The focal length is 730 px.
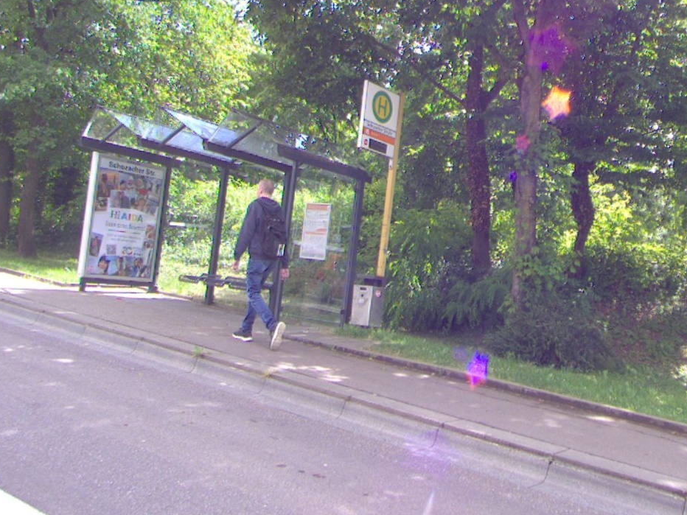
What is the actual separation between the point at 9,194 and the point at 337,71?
37.6 feet

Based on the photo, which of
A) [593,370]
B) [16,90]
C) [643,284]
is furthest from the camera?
[16,90]

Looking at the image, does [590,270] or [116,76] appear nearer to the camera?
[590,270]

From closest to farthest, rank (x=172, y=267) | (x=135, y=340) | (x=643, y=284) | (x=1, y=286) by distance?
(x=135, y=340)
(x=1, y=286)
(x=643, y=284)
(x=172, y=267)

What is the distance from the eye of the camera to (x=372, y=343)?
9.66 meters

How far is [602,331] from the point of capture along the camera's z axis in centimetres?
1182

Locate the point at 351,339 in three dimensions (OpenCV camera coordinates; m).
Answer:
(0.14, 1.06, 9.97)

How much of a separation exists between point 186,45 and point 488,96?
13278mm

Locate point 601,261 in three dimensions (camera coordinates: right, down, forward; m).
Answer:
(5.46, 0.08, 14.77)

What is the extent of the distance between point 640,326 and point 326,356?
6.19 metres

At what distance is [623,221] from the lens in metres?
17.5

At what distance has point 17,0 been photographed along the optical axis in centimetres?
1798

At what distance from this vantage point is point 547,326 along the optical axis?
9.84 m

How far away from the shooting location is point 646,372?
33.7ft

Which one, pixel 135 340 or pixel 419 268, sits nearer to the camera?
pixel 135 340

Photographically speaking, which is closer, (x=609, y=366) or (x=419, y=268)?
(x=609, y=366)

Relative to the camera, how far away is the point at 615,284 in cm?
1381

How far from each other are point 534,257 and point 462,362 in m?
2.35

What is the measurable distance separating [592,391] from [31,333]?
6249 millimetres

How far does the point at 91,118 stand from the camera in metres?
19.7

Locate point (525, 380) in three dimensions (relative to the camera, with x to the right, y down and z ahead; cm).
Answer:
(196, 129, 767)

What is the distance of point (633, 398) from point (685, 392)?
2.31m

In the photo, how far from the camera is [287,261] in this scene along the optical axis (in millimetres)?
9053
